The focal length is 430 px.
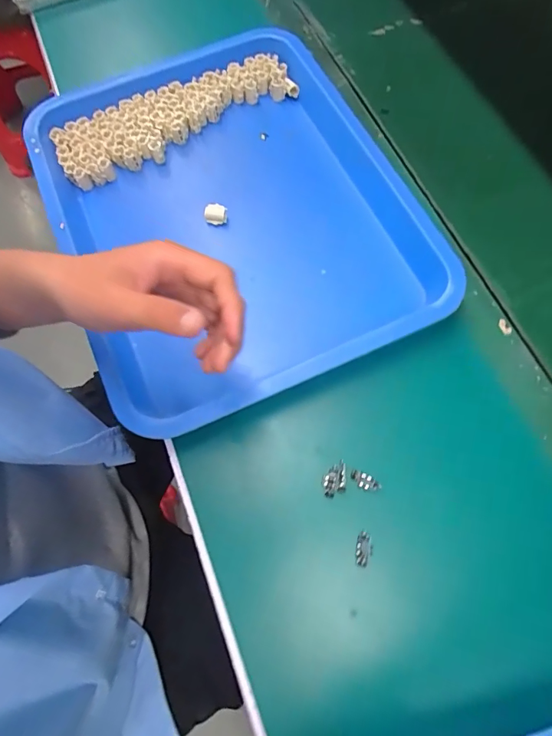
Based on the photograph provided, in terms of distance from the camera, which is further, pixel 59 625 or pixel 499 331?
pixel 499 331

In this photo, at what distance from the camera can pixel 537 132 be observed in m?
0.86

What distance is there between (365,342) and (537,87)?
709 mm

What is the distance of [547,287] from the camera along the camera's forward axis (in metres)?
0.46

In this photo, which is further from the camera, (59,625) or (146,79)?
(146,79)

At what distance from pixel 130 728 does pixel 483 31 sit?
1.00 m

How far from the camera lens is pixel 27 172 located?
1.55 m

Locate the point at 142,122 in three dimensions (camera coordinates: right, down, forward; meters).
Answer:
(-0.157, -0.288, 0.507)

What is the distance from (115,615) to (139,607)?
0.454 ft

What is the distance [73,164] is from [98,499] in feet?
1.21

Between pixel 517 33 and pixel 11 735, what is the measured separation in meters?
0.92

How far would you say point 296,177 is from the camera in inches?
20.58

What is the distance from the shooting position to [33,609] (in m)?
0.25

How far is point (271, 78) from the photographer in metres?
0.54

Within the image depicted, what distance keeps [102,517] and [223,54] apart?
1.817 ft

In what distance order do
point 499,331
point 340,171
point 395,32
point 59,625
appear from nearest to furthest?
point 59,625
point 499,331
point 340,171
point 395,32

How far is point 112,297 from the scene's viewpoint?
26.3 centimetres

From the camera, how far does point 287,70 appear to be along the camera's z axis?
53.3 cm

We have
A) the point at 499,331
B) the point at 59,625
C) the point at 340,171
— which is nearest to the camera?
the point at 59,625

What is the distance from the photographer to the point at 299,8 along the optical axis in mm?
617

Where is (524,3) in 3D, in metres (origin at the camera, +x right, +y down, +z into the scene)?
(0.329, -0.484, 0.573)

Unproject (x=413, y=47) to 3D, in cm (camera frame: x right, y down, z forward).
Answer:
(18.7, -43.4, 58.6)

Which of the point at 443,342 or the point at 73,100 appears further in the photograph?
the point at 73,100
